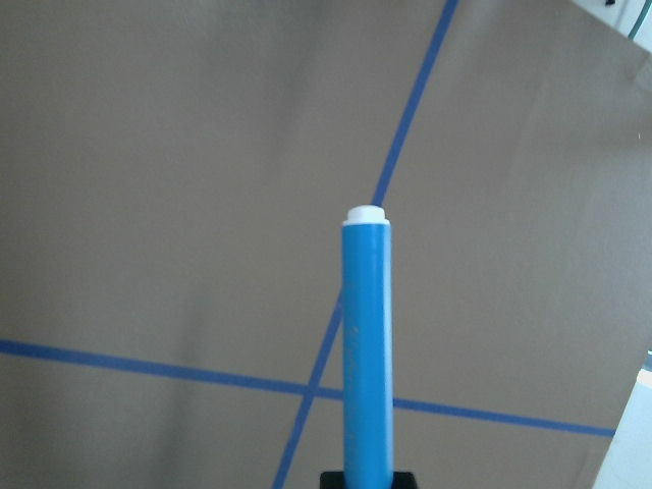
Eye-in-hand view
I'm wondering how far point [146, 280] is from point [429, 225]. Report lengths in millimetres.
235

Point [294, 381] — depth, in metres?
0.392

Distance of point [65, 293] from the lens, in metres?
0.319

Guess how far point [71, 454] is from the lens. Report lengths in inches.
13.4

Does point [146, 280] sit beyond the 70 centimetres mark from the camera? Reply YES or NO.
NO

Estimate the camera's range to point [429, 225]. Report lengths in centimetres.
41.0

